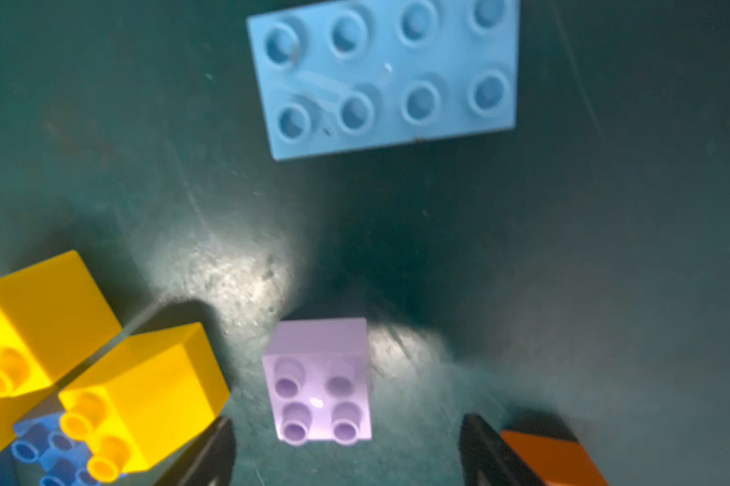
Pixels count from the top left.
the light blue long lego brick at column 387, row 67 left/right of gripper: right
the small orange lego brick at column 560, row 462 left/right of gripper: right
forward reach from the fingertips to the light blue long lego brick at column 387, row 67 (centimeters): 2.7
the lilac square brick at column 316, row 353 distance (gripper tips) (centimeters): 2.8
